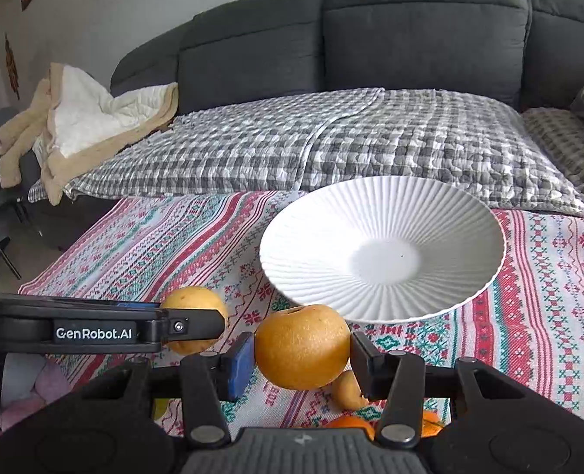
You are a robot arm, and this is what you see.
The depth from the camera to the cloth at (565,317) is 179 mm.
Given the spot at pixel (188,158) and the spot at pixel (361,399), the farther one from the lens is the spot at pixel (188,158).
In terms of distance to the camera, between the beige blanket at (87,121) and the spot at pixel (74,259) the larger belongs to the beige blanket at (87,121).
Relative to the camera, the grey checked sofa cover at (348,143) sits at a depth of 421 mm.
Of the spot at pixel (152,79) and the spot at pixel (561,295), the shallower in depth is the spot at pixel (561,295).
